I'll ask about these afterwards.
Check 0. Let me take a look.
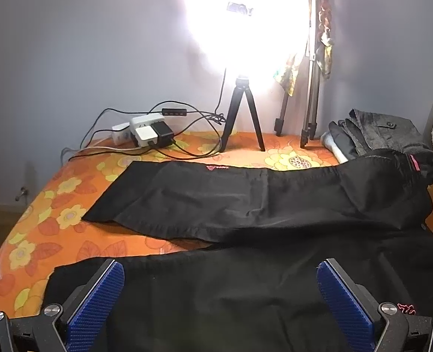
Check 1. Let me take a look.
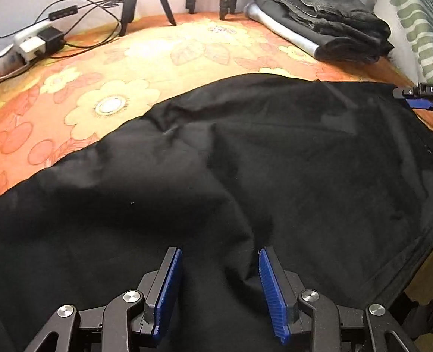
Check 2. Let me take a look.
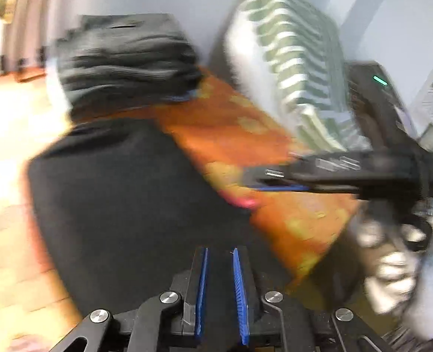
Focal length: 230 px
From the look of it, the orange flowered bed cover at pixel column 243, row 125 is 477 millimetres from the camera.
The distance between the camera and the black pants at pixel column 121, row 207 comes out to 212 millimetres.
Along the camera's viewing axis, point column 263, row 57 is 603 millimetres out.
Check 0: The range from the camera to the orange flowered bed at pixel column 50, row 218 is 363 millimetres.
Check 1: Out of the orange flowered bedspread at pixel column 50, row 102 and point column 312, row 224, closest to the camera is point column 312, row 224.
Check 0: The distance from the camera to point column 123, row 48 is 547 millimetres.
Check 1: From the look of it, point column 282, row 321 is 65 millimetres from the camera.
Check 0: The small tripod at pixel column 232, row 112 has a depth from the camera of 538 millimetres.
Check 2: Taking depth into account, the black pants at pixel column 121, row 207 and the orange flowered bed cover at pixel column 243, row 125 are 333 millimetres apart.
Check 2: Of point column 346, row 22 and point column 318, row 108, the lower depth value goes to point column 318, row 108.
